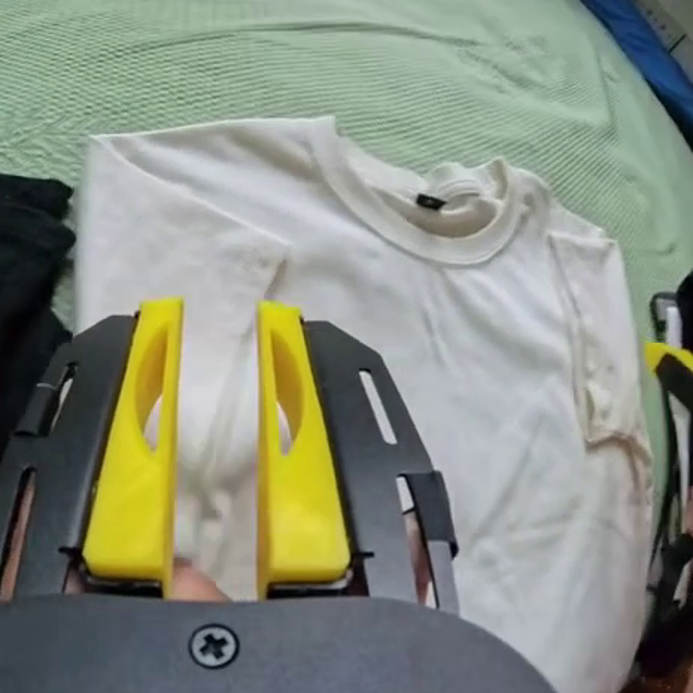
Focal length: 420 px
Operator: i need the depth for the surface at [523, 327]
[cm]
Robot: I'd estimate 41.0 centimetres.
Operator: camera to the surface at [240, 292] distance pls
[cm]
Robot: 28.4 centimetres.
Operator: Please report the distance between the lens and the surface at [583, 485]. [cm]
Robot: Around 39.6 centimetres.
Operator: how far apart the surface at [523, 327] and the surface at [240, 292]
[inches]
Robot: Just about 11.1 inches.
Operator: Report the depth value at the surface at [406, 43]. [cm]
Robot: Its depth is about 49.6 centimetres.
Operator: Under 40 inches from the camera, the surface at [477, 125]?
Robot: yes
